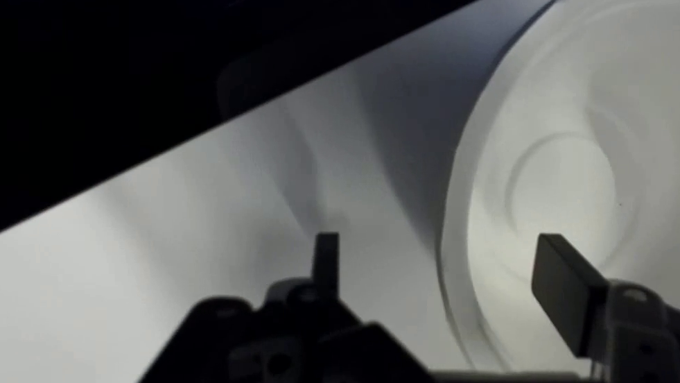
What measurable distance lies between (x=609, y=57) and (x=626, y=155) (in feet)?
0.146

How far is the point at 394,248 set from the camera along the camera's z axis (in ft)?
0.677

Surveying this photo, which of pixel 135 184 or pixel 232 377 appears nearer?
pixel 232 377

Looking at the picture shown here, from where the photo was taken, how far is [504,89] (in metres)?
0.149

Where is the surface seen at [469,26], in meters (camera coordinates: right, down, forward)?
(0.051, -0.065, 0.201)

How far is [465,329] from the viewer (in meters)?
0.155

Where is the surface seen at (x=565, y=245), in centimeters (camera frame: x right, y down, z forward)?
(6.7, 1.6, 15.1)

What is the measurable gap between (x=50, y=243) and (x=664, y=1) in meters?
0.225

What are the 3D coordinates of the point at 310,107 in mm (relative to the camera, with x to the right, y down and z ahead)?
(-11, -32, 194)

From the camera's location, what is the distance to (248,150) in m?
0.191

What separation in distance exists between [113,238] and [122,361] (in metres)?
0.048

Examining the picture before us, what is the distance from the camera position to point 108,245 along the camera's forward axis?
185 millimetres

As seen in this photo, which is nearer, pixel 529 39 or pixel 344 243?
pixel 529 39

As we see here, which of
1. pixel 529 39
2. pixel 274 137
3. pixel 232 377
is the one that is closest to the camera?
pixel 232 377

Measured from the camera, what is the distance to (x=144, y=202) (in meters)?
0.186

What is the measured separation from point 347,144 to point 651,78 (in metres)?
0.120

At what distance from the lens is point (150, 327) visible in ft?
0.630

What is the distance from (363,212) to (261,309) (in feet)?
0.280

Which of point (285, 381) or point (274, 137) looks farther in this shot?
point (274, 137)

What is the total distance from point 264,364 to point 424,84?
12.8 centimetres

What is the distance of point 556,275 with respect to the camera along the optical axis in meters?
0.150

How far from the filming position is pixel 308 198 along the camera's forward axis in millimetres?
199

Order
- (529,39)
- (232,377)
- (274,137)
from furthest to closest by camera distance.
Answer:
1. (274,137)
2. (529,39)
3. (232,377)
